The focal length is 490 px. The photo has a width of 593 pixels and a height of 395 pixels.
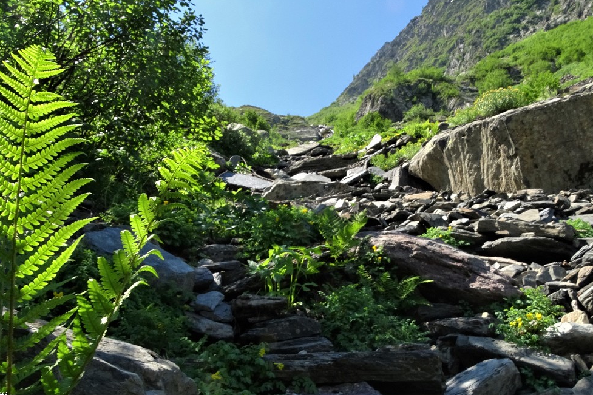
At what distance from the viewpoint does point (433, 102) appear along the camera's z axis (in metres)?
28.2

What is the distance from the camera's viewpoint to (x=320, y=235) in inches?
235

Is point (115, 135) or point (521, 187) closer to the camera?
point (115, 135)

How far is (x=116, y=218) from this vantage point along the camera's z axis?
5.20 meters

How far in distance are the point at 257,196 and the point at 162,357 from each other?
4.18 meters

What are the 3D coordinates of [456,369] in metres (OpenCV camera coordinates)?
(1.32, 1.41, 4.04)

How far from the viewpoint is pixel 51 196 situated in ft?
4.52

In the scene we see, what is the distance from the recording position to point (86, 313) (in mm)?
1427

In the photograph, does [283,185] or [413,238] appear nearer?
[413,238]

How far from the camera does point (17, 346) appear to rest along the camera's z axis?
1.42 meters

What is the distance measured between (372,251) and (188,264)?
1893mm

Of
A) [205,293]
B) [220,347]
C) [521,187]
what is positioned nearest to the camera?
[220,347]

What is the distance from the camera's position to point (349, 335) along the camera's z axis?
12.5 ft

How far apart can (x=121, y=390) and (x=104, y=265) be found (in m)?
1.21

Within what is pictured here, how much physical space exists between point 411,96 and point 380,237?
81.1 ft

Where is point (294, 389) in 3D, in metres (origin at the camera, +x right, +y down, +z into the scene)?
(-0.01, 1.24, 3.27)

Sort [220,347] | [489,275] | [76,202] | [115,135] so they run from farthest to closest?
[115,135] → [489,275] → [220,347] → [76,202]

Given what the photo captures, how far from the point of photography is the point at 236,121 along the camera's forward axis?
2184 cm

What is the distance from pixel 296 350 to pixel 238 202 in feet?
11.0

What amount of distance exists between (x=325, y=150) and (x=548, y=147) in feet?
36.2

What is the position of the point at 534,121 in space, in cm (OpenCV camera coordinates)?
(437, -140, 867)

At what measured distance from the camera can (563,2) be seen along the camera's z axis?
227 feet
